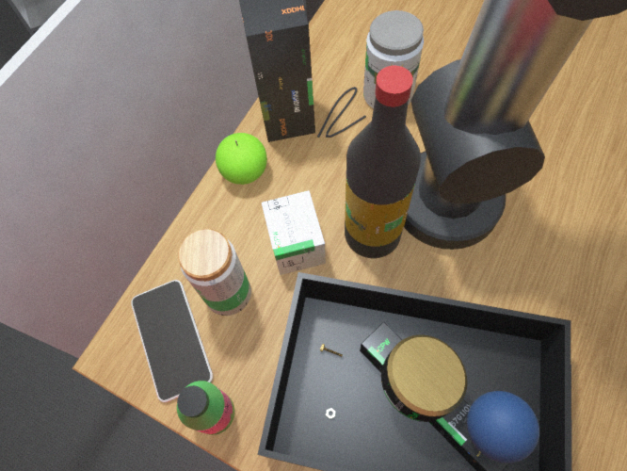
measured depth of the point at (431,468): 58.0 cm.
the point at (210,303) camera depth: 61.8 cm.
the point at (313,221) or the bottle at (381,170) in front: The bottle at (381,170).
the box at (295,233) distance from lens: 63.5 cm.
